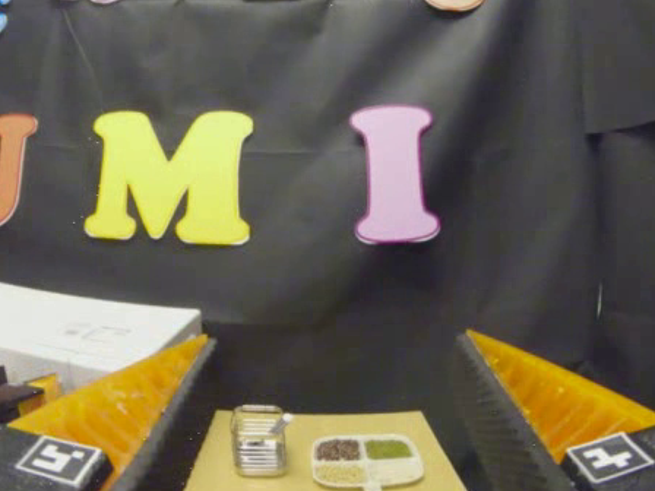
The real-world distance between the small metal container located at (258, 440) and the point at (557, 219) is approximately 706 millimeters.
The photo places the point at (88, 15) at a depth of 848 millimeters.
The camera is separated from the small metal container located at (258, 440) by 634 millimeters.
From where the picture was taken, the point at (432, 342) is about 906 millimeters away.
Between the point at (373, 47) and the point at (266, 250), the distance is 508 millimeters.
